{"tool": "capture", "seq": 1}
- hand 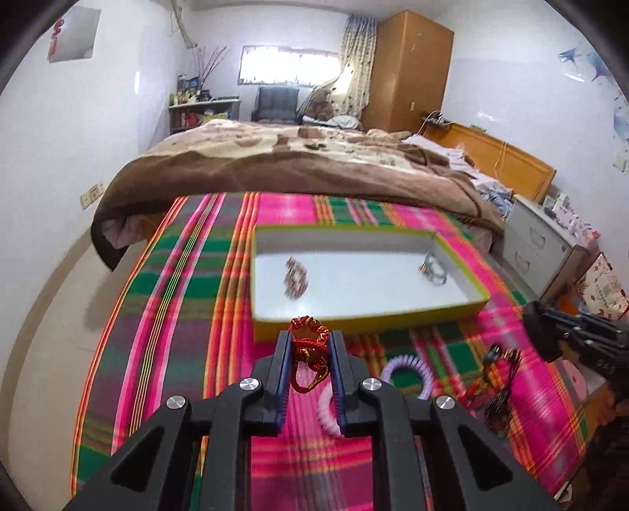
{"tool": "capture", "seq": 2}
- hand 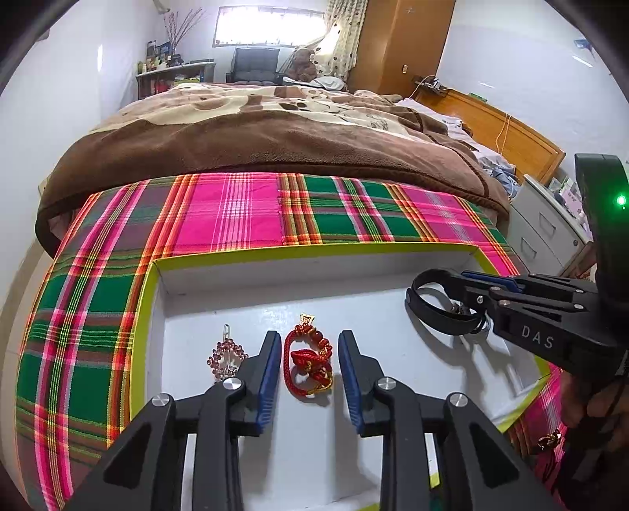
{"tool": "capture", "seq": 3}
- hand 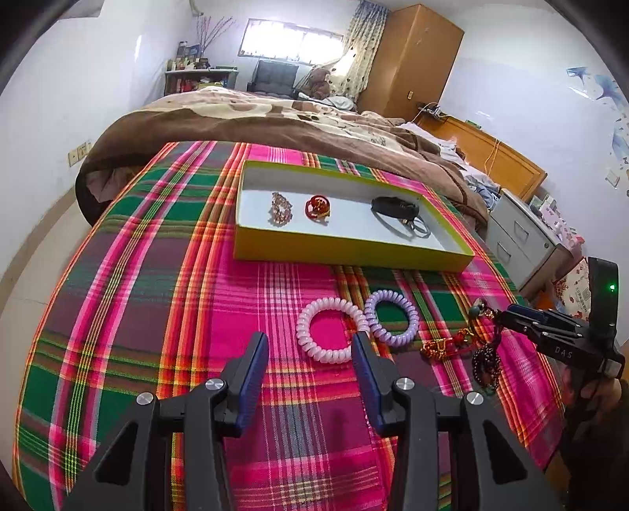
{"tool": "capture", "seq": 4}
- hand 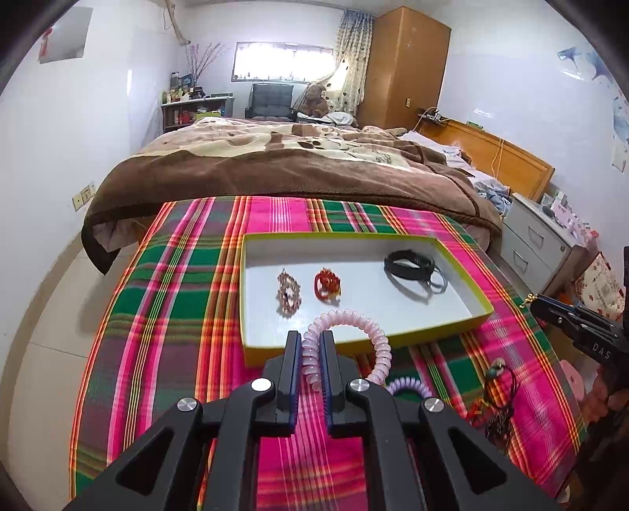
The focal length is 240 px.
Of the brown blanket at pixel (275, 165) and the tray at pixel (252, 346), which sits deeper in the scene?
My answer is the brown blanket.
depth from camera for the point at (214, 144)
Looks like 0.751 m.
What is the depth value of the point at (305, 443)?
Roughly 0.144 m from the viewpoint.
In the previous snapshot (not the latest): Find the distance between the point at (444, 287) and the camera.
The point at (444, 287) sits about 0.245 m away.
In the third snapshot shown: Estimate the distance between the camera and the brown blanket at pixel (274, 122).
Roughly 0.742 m.
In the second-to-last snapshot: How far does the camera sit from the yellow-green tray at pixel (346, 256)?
It's 0.211 m away.
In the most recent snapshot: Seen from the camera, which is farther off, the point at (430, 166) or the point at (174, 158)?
My answer is the point at (430, 166).
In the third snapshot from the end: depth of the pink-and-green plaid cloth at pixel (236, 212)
Roughly 0.217 m from the viewpoint.
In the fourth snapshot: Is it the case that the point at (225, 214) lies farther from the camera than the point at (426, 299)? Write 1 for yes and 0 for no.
1
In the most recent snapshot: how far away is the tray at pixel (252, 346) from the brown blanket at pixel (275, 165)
Approximately 0.697 m.
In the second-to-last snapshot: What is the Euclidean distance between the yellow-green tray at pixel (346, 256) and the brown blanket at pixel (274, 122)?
Around 0.772 m, point to point.
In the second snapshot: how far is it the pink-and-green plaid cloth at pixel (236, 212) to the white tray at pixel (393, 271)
Around 0.152 m, point to point.
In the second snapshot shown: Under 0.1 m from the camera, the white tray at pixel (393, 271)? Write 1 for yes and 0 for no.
0
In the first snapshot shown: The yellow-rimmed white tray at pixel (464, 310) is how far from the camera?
The yellow-rimmed white tray at pixel (464, 310) sits about 0.239 m away.
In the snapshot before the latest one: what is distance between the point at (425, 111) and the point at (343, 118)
They're about 1.157 m apart.
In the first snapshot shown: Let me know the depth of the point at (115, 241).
Close to 0.682 m.
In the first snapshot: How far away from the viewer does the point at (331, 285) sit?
Depth: 0.271 m.
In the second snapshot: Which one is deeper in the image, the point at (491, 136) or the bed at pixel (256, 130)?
It would be the point at (491, 136).
